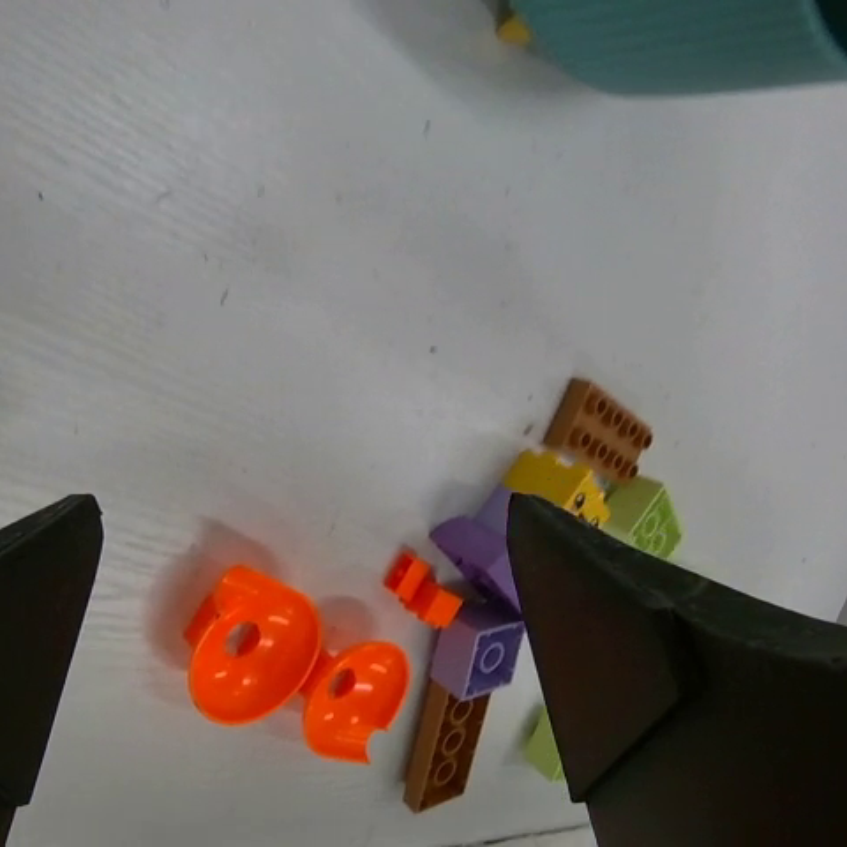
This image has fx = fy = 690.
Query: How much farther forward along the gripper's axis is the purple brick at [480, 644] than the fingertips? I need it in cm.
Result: 2.7
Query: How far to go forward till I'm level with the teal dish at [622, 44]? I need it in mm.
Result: 121
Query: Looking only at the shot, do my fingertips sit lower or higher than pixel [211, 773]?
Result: higher
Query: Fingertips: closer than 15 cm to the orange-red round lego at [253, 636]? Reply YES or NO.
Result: YES
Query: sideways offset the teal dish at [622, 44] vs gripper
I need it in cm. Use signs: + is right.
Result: 8.8
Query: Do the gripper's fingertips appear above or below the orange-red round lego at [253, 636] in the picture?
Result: above
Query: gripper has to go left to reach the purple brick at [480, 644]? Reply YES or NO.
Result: NO
